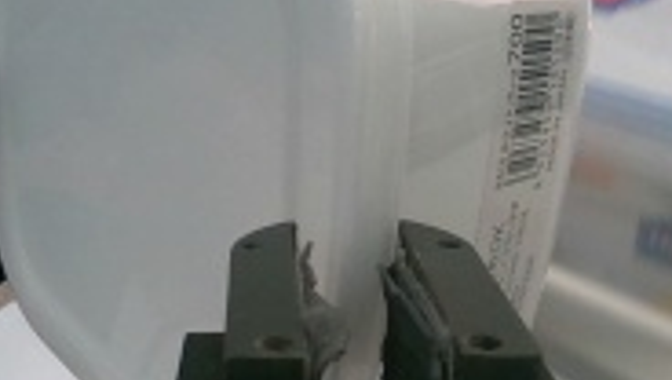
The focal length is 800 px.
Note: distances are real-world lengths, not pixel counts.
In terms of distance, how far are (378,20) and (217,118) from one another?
1.86 inches

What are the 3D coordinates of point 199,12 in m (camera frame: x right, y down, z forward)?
(-0.023, -0.029, 0.132)

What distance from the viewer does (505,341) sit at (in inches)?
3.01

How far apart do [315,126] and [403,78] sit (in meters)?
0.013

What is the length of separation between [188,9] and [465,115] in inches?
1.96

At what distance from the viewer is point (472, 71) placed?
125 millimetres

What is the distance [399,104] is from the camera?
10.4 cm

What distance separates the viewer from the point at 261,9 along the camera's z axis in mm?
114

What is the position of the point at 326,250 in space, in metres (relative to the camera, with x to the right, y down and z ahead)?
(-0.001, 0.008, 0.108)

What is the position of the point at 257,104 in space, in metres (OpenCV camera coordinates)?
(-0.012, -0.013, 0.122)

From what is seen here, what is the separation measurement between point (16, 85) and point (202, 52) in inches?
3.16

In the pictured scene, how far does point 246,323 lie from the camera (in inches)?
3.16

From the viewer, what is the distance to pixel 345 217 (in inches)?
4.14

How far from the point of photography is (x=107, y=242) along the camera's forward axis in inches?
7.05

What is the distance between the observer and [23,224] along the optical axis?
20.0 cm

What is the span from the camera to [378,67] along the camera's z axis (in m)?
0.099

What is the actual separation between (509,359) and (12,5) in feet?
0.506
